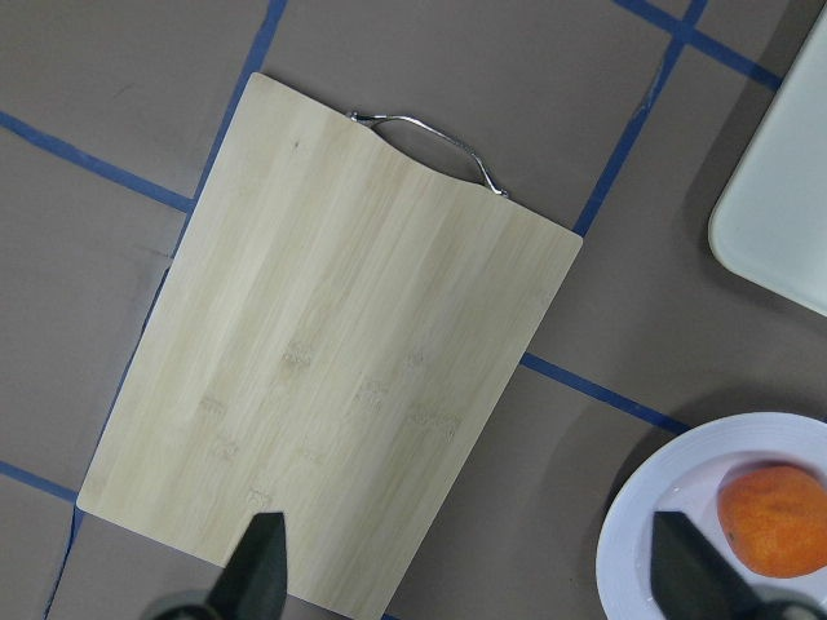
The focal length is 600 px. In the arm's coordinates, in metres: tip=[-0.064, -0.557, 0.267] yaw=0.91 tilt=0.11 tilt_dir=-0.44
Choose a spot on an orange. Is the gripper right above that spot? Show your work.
Orange: at (773, 506)
Spot straight below the gripper: (426, 317)
Error right in the picture ≈ 0.232 m
Error up in the picture ≈ -0.125 m
Picture right, in the arm's axes = (cos(yaw), sin(yaw)) = (cos(0.91), sin(0.91)) = (0.614, 0.790)
Picture up, in the arm's axes = (-sin(yaw), cos(yaw)) = (-0.790, 0.614)
Move = error right * picture right + error up * picture up = 0.232 * (0.614, 0.790) + (-0.125) * (-0.790, 0.614) = (0.241, 0.107) m
New position = tip + move = (-0.064, -0.557) + (0.241, 0.107) = (0.177, -0.450) m
Length of the move = sqrt(0.241^2 + 0.107^2) = 0.264 m
Lined up (within 0.02 m)? 0.264 >= 0.02, so no
